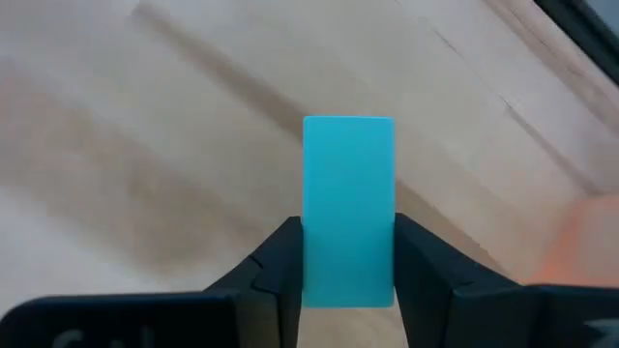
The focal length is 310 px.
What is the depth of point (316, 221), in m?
0.098
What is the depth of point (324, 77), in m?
0.151
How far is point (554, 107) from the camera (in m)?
0.176
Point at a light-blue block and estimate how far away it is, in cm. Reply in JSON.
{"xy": [349, 141], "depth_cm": 9.9}
